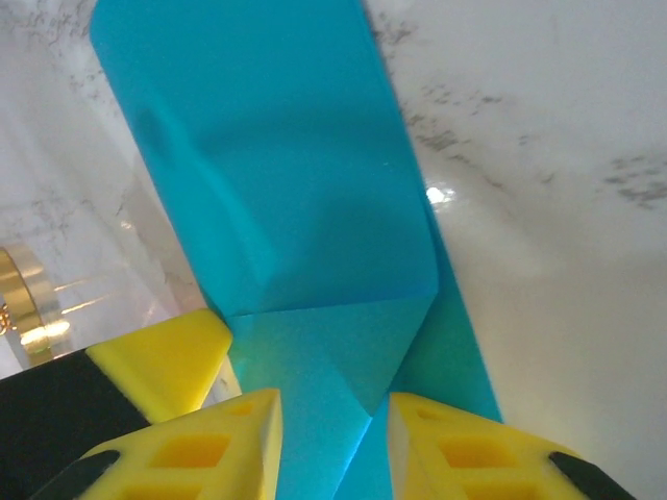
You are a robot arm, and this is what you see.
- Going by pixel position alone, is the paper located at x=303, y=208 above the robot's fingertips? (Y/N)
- Y
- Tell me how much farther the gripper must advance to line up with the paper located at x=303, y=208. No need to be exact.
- 2 cm
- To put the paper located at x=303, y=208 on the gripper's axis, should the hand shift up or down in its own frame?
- up
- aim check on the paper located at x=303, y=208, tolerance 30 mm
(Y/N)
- N
